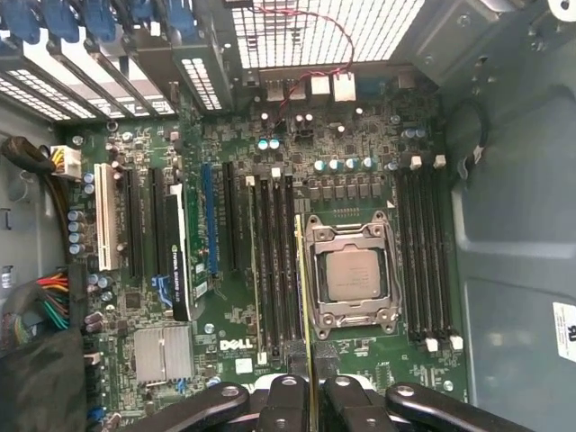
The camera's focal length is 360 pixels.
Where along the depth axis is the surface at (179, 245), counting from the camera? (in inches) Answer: Around 9.0 in
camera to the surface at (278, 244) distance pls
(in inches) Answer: Around 11.7 in
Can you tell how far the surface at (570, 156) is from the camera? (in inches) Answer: Around 7.2 in
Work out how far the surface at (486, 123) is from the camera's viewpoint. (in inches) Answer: Around 9.9 in
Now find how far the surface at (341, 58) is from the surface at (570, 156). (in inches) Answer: Around 6.3 in
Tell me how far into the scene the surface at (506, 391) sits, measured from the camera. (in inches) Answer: Around 10.0 in
